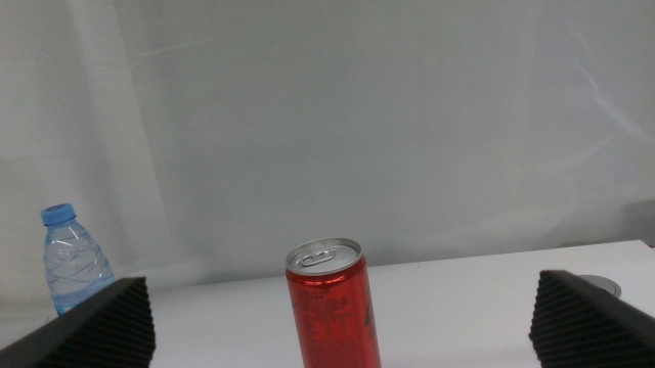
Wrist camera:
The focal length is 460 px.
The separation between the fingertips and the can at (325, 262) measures 0.19 m.
